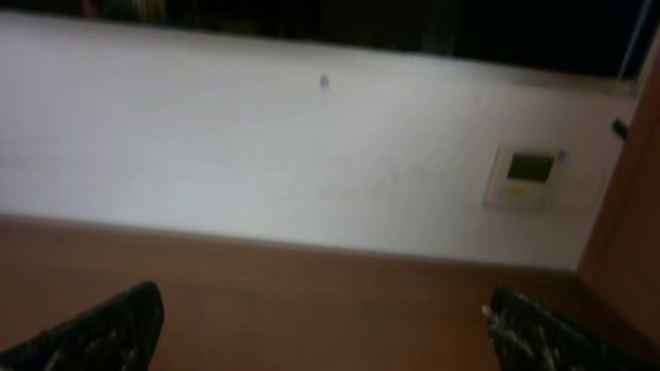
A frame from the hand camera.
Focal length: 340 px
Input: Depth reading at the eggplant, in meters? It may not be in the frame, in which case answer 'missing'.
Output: missing
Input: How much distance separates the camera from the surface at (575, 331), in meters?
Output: 0.066
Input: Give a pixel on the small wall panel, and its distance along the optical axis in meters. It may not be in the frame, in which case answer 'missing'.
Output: (526, 178), 0.643m
